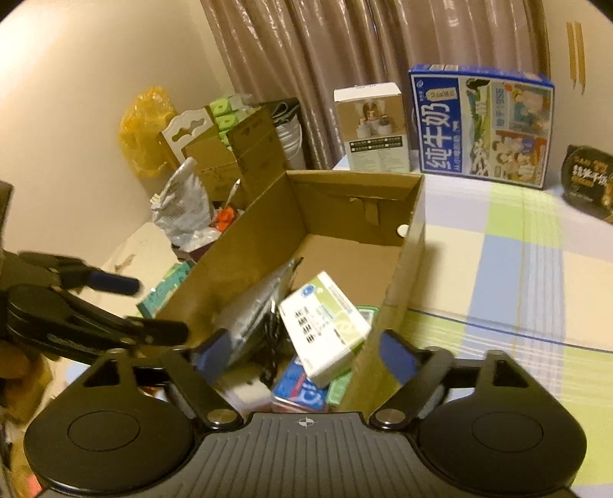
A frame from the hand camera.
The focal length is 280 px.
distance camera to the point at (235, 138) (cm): 102.8
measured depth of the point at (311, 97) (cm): 137.9
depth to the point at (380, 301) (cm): 36.6
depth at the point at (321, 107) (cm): 142.4
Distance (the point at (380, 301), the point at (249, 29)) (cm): 172.8
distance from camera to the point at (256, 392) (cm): 27.7
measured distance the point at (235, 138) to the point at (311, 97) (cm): 63.1
